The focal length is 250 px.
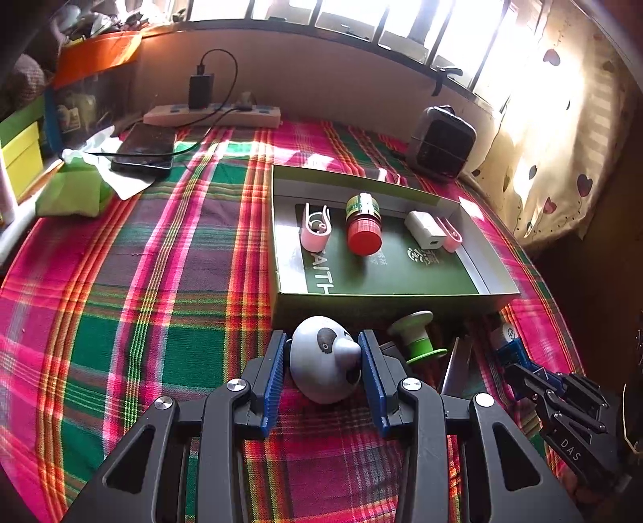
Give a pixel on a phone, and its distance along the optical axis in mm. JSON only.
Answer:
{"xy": [145, 151], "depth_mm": 209}

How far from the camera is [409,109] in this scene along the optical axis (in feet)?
1.529

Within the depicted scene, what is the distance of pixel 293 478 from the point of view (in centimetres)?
9.5

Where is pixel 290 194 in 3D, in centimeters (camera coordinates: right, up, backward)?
(-3.0, 7.9, -23.6)

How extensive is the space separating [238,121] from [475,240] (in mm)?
404

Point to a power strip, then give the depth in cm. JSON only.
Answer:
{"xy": [251, 118], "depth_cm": 35.0}

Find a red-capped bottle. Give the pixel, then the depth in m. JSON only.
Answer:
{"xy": [364, 227], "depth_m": 0.191}

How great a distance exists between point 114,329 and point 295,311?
0.397 feet

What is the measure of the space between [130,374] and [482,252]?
34.3 cm

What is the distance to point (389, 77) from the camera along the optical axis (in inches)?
16.01

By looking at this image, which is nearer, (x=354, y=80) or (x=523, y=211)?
(x=354, y=80)

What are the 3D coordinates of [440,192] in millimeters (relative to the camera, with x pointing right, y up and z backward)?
(206, 139, -376)

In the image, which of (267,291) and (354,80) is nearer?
(267,291)

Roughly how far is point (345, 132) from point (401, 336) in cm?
45.1

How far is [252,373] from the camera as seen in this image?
0.085 metres

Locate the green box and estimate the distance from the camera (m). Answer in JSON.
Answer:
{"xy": [386, 300], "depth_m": 0.142}

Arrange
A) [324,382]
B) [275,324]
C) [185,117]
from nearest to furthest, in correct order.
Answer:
[324,382]
[275,324]
[185,117]

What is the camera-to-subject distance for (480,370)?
0.166m

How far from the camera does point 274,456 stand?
0.101m

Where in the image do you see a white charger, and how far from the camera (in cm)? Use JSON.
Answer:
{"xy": [426, 229], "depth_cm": 23.3}

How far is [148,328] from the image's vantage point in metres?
0.123

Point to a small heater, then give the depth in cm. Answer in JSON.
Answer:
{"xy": [440, 143], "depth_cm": 35.6}

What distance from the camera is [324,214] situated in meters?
0.206
